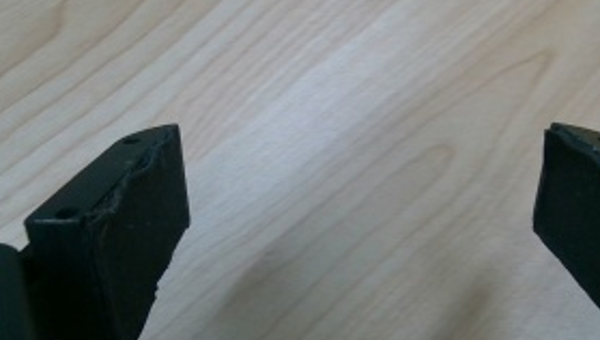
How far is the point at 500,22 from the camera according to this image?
5.86 inches

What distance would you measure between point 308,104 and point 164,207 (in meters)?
0.070

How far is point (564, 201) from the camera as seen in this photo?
7.7 cm

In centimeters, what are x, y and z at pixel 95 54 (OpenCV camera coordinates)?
(-6.6, -3.7, 15.5)

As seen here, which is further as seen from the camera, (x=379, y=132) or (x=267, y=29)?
(x=267, y=29)

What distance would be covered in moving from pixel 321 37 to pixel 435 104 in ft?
0.142

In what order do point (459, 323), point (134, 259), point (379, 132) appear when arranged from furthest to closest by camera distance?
point (379, 132) → point (459, 323) → point (134, 259)

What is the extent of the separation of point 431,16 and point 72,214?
0.129 metres

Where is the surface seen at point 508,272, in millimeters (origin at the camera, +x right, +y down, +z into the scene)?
(52, 26, 114)

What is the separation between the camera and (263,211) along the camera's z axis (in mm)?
127

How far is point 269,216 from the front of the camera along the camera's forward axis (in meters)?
0.126

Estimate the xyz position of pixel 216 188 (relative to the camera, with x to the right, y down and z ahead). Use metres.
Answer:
(-0.023, 0.005, 0.131)

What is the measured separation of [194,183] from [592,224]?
0.097m

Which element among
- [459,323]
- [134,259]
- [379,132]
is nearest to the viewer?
[134,259]

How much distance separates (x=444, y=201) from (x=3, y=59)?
0.146 metres

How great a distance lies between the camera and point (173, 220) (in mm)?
86

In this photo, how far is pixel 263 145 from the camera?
0.136 meters

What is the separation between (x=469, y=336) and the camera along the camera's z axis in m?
0.108

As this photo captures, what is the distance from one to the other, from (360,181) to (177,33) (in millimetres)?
80

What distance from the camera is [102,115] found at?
14.5 cm

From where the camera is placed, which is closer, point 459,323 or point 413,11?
point 459,323

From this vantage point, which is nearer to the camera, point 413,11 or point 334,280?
point 334,280

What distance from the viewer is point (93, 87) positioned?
150 millimetres
